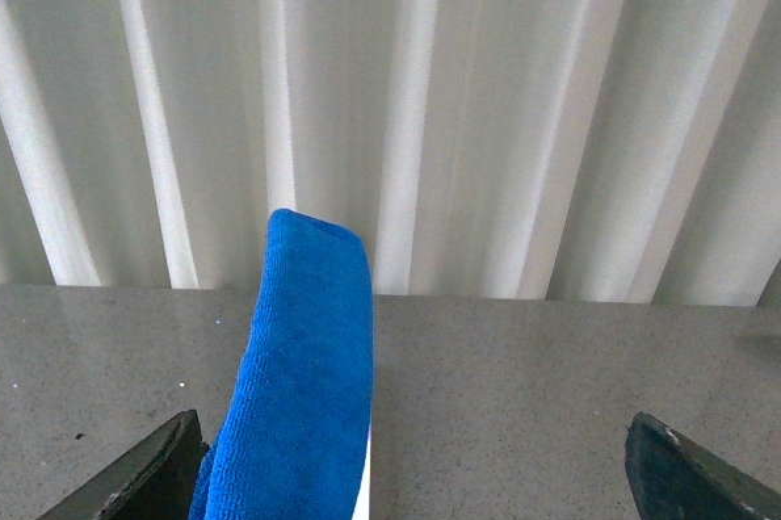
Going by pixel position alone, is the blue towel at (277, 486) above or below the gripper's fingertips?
below
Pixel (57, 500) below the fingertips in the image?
yes
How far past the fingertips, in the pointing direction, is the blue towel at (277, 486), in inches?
approximately 4.2in
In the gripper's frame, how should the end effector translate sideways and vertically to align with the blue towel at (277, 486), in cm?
left by 5.0cm, down by 13.1cm
